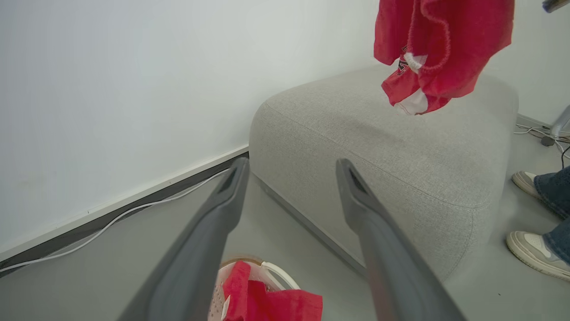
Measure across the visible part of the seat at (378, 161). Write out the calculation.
Physical size ≈ 51.4 cm
Edge pixels: (250, 135), (502, 186)
Size in pixels = √((502 − 250)² + (186 − 135)²) = 257 px
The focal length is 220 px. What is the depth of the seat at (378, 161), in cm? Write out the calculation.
Depth = focal length × physical size / size in pixels = 220 × 51.4 / 257 = 44.0 cm
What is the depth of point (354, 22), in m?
0.871
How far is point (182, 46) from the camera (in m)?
0.477
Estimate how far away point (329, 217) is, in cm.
45.2
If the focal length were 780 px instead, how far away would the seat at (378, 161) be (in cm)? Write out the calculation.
Depth = focal length × physical size / size in pixels = 780 × 51.4 / 257 = 156.0 cm
